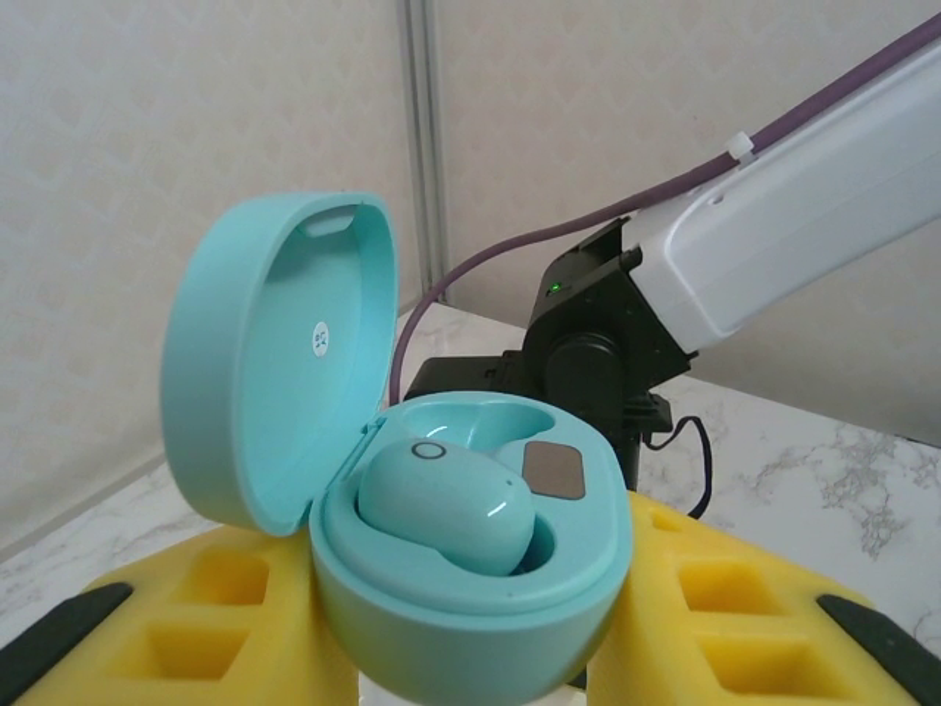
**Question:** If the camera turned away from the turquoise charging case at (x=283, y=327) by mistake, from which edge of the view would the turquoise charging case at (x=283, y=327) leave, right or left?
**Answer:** left

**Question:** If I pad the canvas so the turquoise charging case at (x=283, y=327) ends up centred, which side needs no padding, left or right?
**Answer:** right

